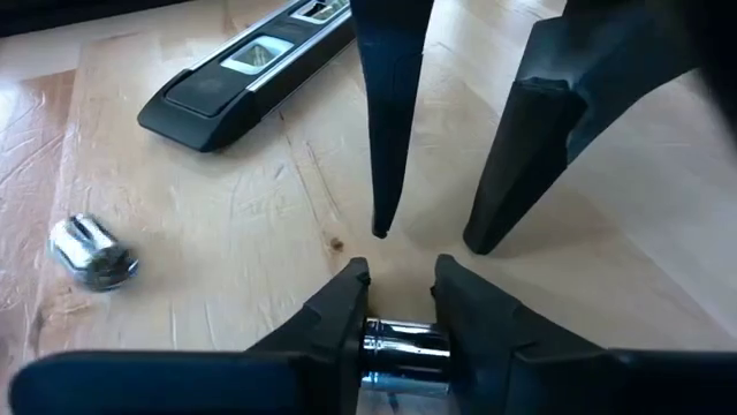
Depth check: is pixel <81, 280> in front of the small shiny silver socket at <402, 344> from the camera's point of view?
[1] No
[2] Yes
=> [1]
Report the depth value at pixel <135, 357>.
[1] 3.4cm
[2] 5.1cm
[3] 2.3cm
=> [1]
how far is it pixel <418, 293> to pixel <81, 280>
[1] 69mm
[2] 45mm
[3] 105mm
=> [3]
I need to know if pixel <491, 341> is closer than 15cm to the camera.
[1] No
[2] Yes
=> [2]
